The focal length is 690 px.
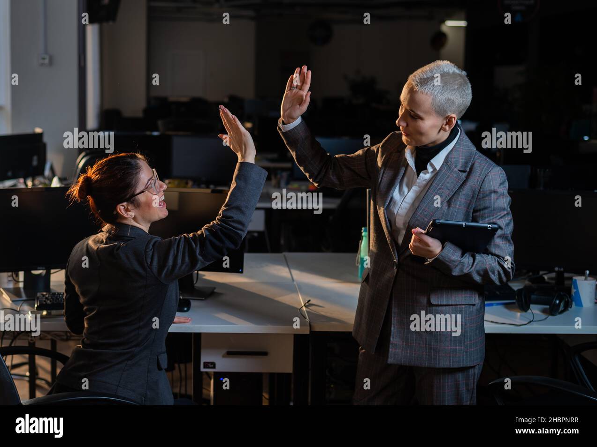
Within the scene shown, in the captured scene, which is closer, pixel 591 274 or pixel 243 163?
pixel 243 163

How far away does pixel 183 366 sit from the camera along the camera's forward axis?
3.96 m

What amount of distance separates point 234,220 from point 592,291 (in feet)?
5.55

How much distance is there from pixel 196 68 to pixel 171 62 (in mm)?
578

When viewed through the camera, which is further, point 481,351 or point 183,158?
point 183,158

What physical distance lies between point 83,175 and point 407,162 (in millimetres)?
945

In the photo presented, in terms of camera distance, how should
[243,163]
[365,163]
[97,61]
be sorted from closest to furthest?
[243,163]
[365,163]
[97,61]

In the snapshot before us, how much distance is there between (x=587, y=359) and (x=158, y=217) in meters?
2.15

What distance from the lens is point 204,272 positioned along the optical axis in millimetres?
3112

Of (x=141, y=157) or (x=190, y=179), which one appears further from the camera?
(x=190, y=179)

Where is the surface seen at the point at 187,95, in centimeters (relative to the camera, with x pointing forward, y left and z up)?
(1558, 253, 291)

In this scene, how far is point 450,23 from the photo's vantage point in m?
15.3

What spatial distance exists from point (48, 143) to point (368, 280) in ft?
18.3

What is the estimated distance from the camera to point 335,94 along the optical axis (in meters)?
16.1

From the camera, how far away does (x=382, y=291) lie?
206 centimetres

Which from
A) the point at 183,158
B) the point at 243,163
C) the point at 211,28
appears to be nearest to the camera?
the point at 243,163

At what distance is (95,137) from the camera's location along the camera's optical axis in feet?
16.8

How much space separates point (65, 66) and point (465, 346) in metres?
5.86

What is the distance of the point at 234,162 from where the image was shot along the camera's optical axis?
16.5 ft

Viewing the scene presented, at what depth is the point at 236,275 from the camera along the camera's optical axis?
3117 millimetres

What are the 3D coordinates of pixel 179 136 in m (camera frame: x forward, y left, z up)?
(5.06, 0.88, 0.65)

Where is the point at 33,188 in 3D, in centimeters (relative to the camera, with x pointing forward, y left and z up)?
(265, 102, 14)

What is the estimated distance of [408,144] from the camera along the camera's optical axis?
200cm
